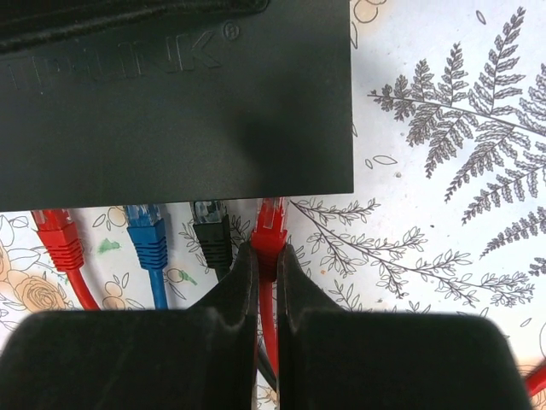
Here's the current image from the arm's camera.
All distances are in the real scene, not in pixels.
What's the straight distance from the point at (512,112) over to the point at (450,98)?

Roughly 2.3 centimetres.

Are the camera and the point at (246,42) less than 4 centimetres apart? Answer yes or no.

no

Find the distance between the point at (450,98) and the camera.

It's roughly 12.2 centimetres from the lens.

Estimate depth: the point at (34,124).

The point at (34,124) sits about 12.0 centimetres away.

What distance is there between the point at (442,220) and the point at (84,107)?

Roughly 14.4 centimetres in a straight line.

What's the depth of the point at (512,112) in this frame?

About 12.1 centimetres from the camera.

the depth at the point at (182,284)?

About 16.6 centimetres from the camera.

